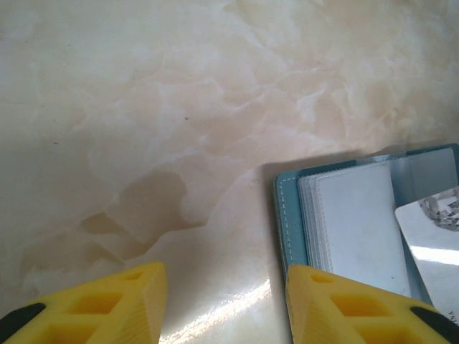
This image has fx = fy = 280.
Query: If the white card at [434, 247] were shoved to the right across the picture, would it head toward the middle or the edge?
Result: The edge.
Query: With pixel x increasing to the right, is the image centre's x minus the white card at [434, 247]'s x-coordinate positive or negative?
Result: Negative.
